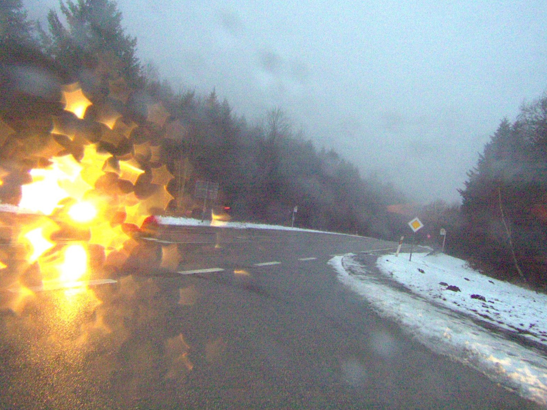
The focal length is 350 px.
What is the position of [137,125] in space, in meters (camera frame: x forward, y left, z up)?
(36.93, 14.00, 7.93)

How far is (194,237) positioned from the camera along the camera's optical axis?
15359 millimetres

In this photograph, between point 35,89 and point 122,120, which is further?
point 122,120

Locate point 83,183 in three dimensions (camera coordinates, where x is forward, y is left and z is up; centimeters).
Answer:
(3036, 1610, 175)

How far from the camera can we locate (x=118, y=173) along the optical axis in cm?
3499

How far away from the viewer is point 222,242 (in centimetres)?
1486

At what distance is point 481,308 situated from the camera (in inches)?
276

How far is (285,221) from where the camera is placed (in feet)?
170

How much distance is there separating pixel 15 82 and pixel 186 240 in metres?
26.5

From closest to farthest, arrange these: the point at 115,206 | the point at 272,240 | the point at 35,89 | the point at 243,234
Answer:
the point at 115,206
the point at 272,240
the point at 243,234
the point at 35,89

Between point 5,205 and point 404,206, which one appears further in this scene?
point 5,205

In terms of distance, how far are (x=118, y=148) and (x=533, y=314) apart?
35057 millimetres

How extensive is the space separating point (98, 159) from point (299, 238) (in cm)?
2042

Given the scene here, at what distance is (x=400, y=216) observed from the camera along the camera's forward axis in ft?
58.4

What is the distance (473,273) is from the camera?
1890 cm

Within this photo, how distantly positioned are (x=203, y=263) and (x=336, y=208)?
207ft

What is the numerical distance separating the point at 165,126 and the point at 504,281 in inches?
1201

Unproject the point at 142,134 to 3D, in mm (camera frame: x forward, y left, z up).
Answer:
(39531, 14555, 7478)

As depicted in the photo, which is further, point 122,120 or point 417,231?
point 122,120

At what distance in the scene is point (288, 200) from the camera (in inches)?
2557

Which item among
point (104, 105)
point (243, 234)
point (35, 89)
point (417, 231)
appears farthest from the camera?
point (104, 105)

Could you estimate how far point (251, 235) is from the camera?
21.5 meters

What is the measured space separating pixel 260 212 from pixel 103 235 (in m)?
45.6
